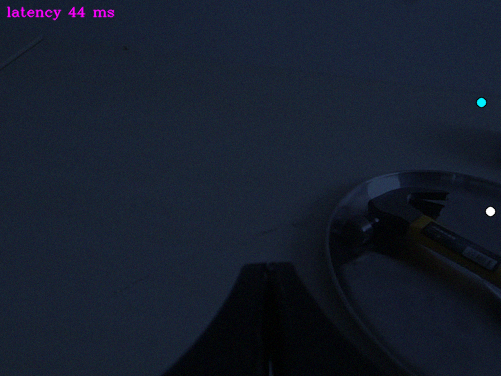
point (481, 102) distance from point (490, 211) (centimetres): 28.1
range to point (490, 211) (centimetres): 41.2
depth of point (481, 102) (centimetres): 63.1
